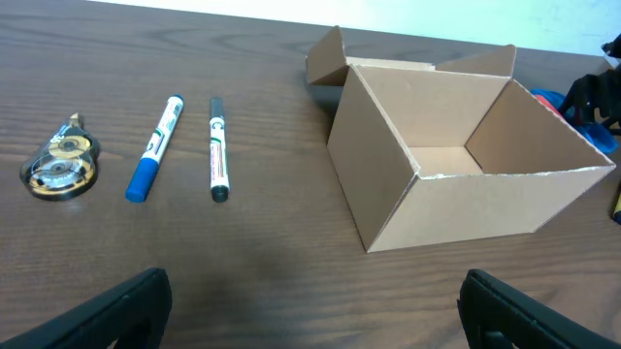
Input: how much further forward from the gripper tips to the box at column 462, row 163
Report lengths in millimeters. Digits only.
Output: 272
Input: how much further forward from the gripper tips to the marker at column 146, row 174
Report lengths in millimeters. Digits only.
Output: 164
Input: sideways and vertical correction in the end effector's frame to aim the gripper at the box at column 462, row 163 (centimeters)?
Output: right by 17.8, down by 7.9
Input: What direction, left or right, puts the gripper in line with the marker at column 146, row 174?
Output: left
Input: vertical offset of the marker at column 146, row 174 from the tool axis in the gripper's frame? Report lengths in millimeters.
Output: down by 42
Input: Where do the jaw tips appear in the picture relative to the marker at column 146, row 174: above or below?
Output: below
